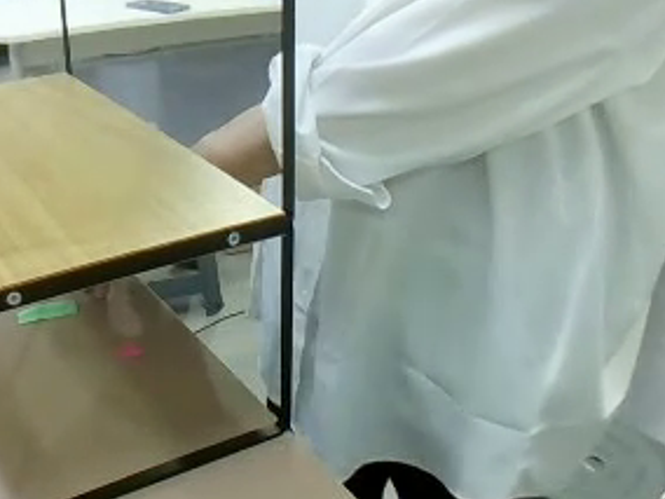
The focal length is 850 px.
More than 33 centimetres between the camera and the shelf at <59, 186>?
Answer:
Yes.
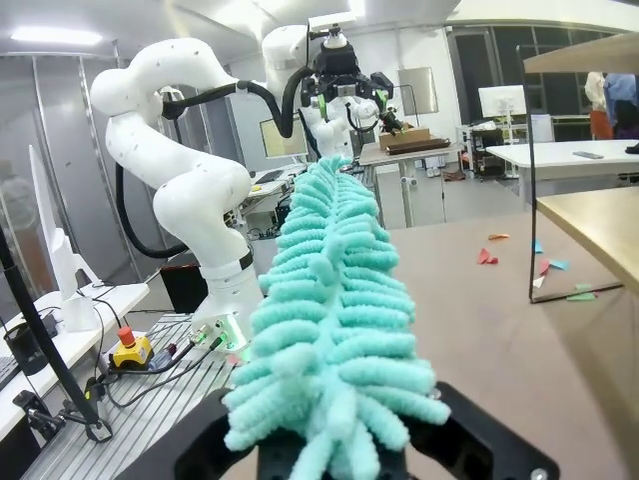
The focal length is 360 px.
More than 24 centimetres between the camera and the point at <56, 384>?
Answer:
Yes.
